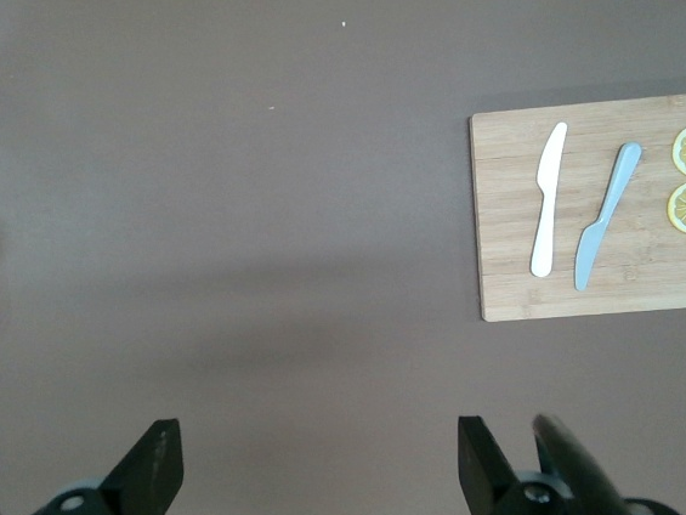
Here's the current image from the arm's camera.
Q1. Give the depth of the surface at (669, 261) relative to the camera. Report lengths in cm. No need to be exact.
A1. The estimated depth of the surface at (669, 261) from the camera is 53 cm.

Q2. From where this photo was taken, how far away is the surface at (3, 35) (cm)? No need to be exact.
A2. The surface at (3, 35) has a depth from the camera of 56 cm.

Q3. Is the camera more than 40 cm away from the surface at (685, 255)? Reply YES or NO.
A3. YES

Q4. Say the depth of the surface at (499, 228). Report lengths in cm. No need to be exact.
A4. The estimated depth of the surface at (499, 228) from the camera is 53 cm.

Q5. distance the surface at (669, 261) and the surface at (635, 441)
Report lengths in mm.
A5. distance from the surface at (669, 261) to the surface at (635, 441) is roughly 219 mm

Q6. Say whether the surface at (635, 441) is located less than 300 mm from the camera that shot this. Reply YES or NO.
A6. NO

